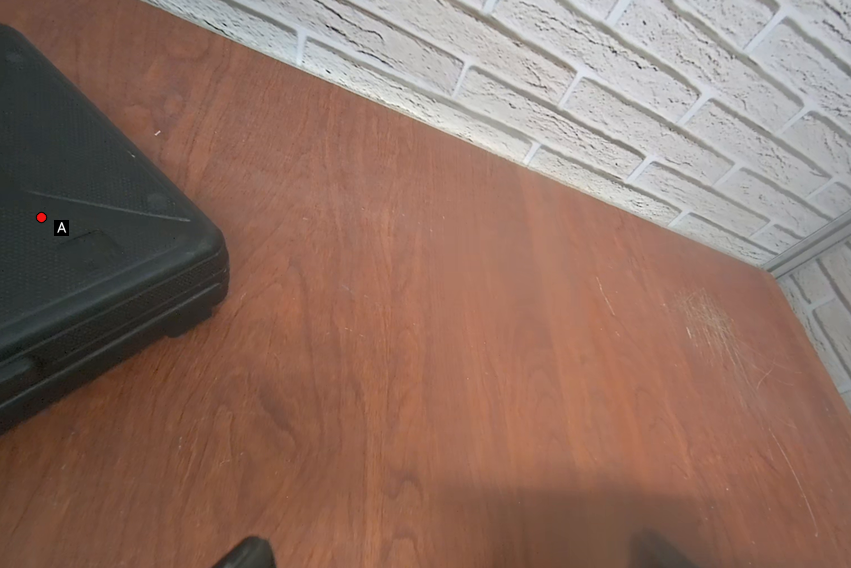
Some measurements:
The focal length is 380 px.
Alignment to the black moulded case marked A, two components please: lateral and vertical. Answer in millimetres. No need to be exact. Left by 200 mm / up by 52 mm.
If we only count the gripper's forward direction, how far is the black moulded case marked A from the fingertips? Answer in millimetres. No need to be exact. Around 125 mm.
